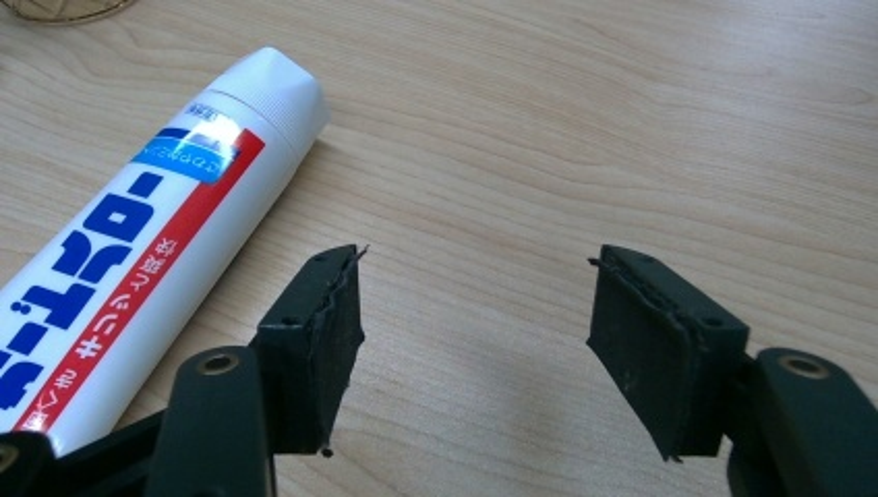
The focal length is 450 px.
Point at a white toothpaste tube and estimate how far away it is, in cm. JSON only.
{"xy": [98, 303], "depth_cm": 11.7}
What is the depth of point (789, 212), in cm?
17.0
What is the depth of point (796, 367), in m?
0.065
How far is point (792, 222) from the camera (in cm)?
16.7
